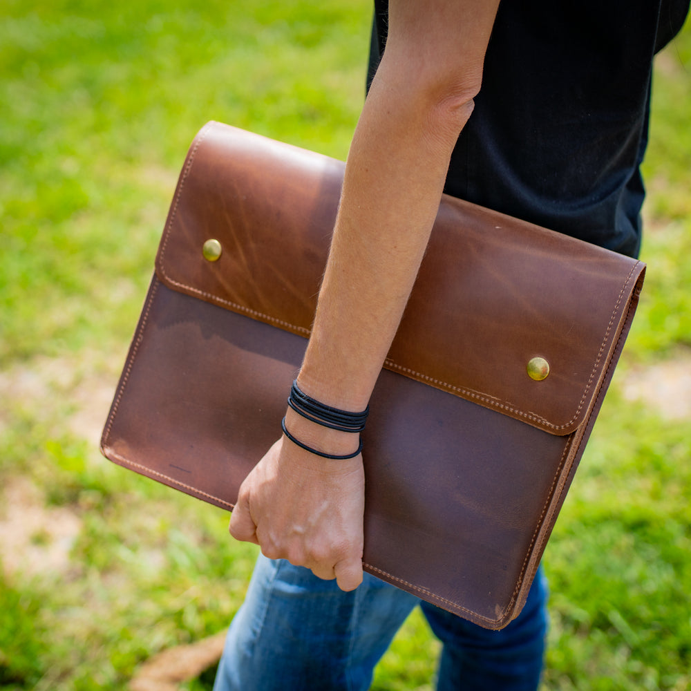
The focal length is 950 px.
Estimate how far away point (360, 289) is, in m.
0.640
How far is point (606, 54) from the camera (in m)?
0.663
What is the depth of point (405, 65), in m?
0.592
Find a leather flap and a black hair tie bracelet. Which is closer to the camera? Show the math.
Leather flap: pixel (450, 298), depth ≈ 73.8 cm
Black hair tie bracelet: pixel (324, 420), depth ≈ 66.8 cm
Depths: 66.8 < 73.8
Closer: black hair tie bracelet
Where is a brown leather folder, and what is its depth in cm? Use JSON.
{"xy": [433, 387], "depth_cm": 75.4}
